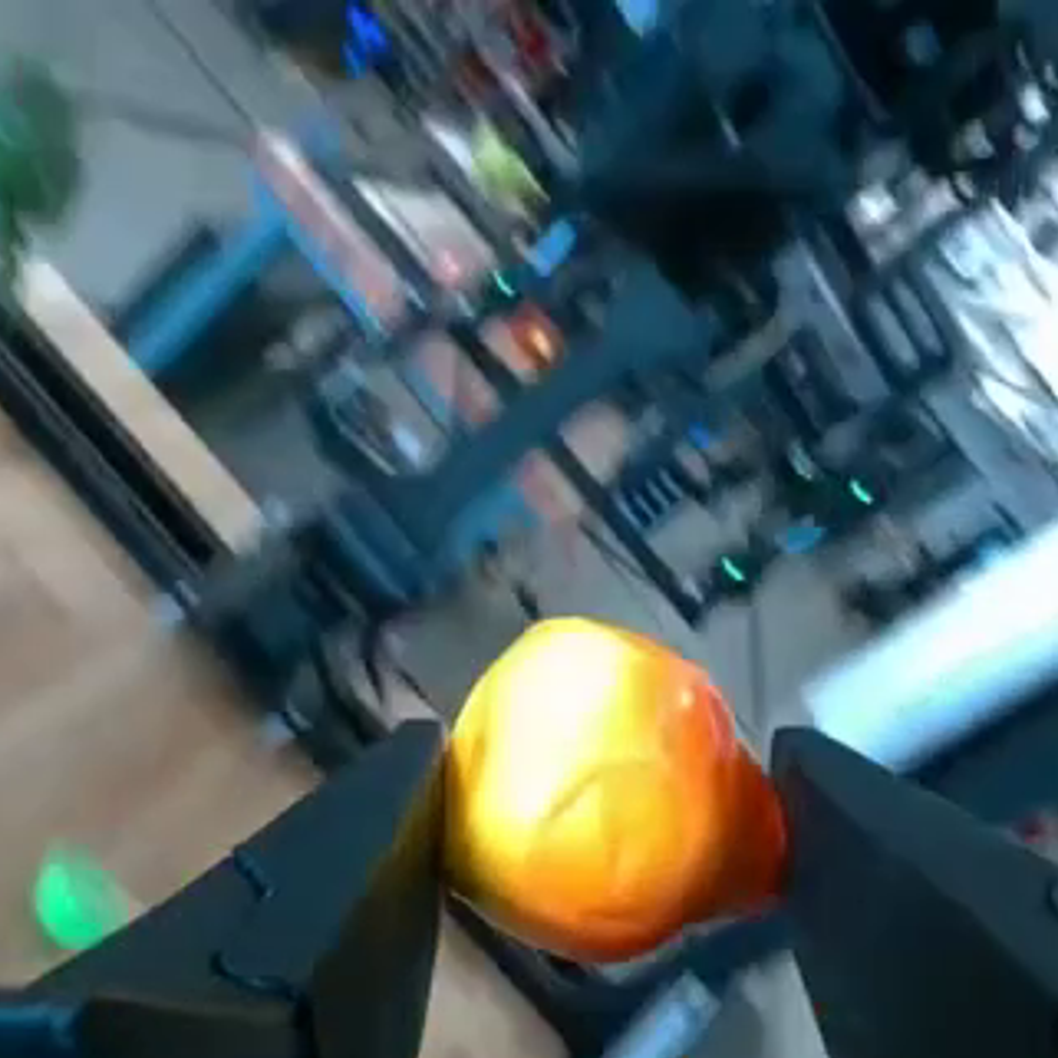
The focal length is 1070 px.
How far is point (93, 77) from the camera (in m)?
3.536
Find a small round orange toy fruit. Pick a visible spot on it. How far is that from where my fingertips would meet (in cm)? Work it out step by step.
Where the fingertips would meet: at (602, 788), depth ~ 11.0 cm
Small round orange toy fruit: at (611, 802), depth ~ 8.4 cm
Forward = object depth - fingertip depth = 8.4 - 11.0 = -2.6 cm
Right of the fingertips ~ -0.2 cm
Down from the fingertips ~ -0.3 cm
Total distance = sqrt(forward**2 + right**2 + down**2) = sqrt((-2.6)**2 + (-0.2)**2 + (-0.3)**2) = 2.6 cm
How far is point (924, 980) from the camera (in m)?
0.072
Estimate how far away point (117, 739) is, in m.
0.592
